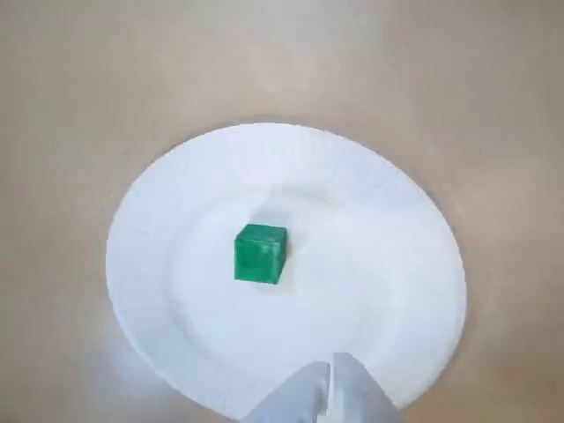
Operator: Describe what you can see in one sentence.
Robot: A small green cube sits on a round white plate on a beige surface, with the pale tips of a gripper at the bottom edge.
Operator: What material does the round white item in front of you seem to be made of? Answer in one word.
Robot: Paper
Operator: What's the depth of the cube at (260, 254) in this frame, in m? Just the number.
Robot: 0.141
Operator: How far off is the plate at (397, 265) from whoever took this picture, in m? Just the number.
Robot: 0.157
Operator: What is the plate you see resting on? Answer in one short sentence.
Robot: The plate is on a beige surface.
Operator: Compute the depth of the spot at (396, 174) in camera coordinates. (in m) Just the number.
Robot: 0.135
Operator: Depth of the spot at (94, 150) from the viewer, in m? Just the number.
Robot: 0.156
